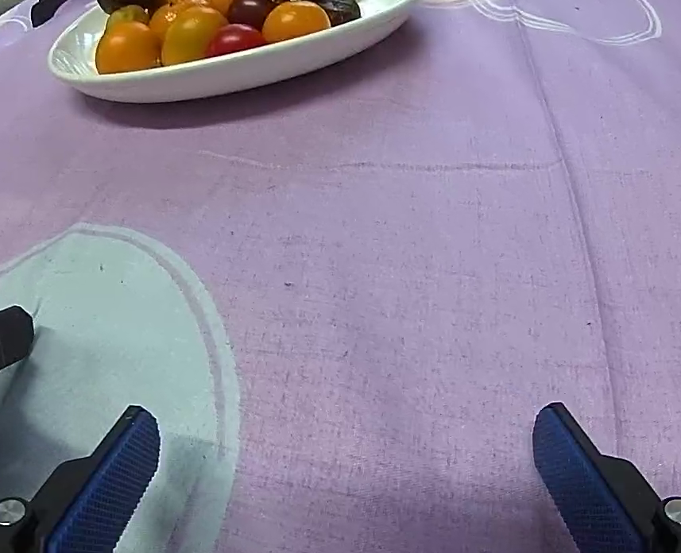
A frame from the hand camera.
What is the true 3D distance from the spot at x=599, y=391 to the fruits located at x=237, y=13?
9.8 inches

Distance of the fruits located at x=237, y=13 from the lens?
9.3 inches

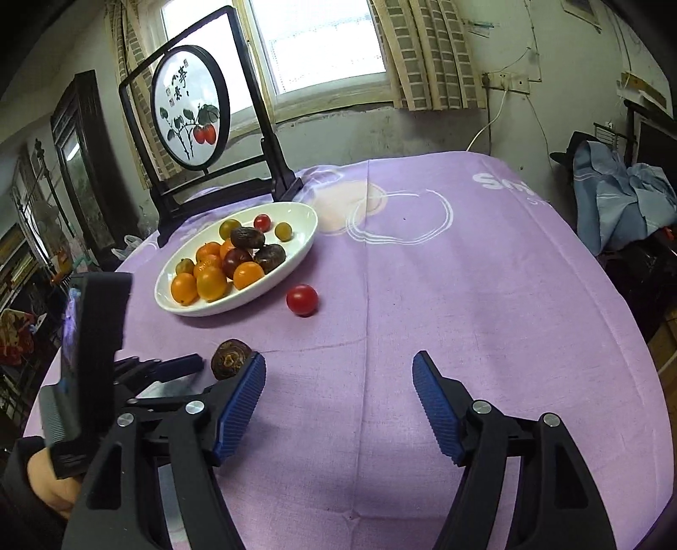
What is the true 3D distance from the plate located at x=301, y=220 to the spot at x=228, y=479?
13.2 inches

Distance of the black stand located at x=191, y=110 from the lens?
14.3 inches

